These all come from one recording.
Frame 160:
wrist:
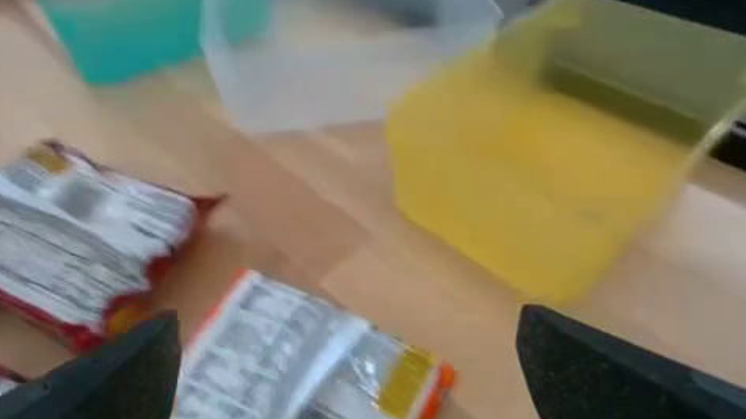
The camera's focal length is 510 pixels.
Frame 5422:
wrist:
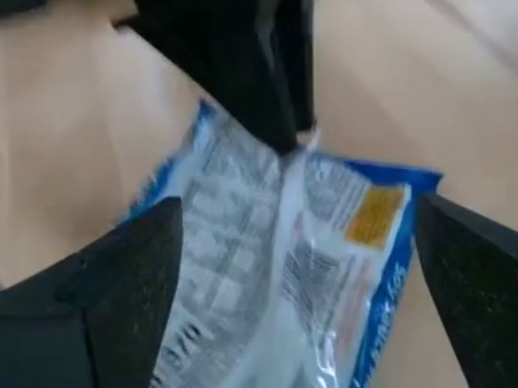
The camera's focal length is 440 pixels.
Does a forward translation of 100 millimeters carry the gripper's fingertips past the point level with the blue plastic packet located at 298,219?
Yep.
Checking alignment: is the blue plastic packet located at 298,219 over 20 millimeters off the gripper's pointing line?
Yep.
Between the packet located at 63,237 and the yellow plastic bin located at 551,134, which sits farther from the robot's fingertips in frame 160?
The yellow plastic bin.
